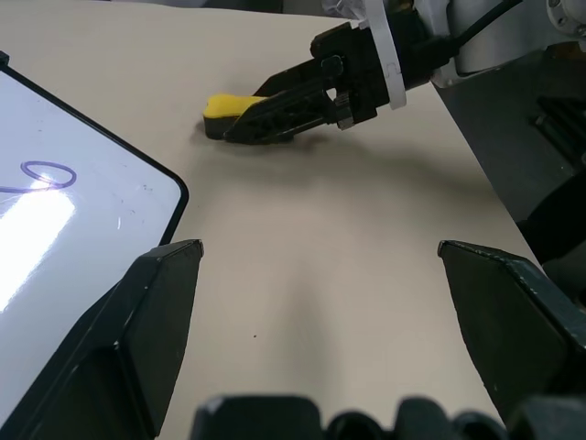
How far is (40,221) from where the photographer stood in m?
0.142

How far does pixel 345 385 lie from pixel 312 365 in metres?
0.016

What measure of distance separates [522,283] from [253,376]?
114 mm

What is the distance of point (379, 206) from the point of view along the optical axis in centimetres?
23.3

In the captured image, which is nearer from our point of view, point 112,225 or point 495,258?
point 495,258

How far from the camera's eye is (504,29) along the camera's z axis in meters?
0.211

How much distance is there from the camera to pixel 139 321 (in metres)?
0.063

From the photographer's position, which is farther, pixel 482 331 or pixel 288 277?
pixel 288 277

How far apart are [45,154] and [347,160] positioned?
0.183 metres

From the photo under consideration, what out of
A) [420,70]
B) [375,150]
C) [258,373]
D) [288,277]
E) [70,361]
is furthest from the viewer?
[375,150]

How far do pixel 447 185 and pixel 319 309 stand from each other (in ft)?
0.474

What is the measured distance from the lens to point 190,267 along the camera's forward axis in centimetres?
9.4

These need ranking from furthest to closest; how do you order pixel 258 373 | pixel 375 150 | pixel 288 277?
pixel 375 150, pixel 288 277, pixel 258 373

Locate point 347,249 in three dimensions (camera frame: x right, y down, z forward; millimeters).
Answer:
(30, 16, 204)

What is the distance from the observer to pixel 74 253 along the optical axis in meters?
0.144

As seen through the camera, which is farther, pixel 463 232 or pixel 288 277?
pixel 463 232

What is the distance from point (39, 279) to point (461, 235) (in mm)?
220

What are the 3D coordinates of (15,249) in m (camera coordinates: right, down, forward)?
(-0.102, 0.011, 0.131)

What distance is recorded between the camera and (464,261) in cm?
9.1

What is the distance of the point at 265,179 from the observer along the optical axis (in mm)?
237

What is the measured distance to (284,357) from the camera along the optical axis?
15.7 cm

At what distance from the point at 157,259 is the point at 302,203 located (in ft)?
0.511

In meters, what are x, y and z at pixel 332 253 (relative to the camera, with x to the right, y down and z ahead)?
(0.022, 0.018, 0.201)
